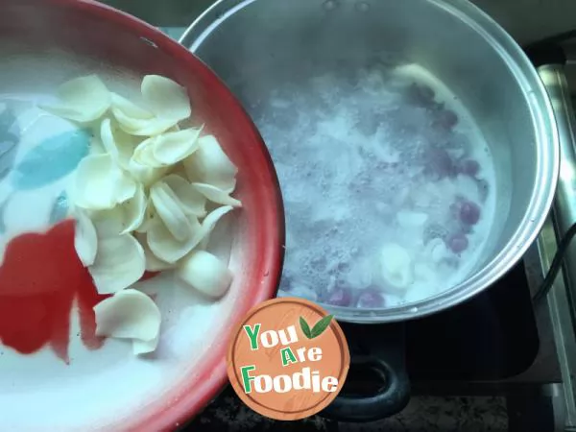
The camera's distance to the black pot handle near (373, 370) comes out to 25.7 inches.
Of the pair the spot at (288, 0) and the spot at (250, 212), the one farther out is the spot at (288, 0).
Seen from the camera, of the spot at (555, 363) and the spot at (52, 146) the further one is the spot at (555, 363).
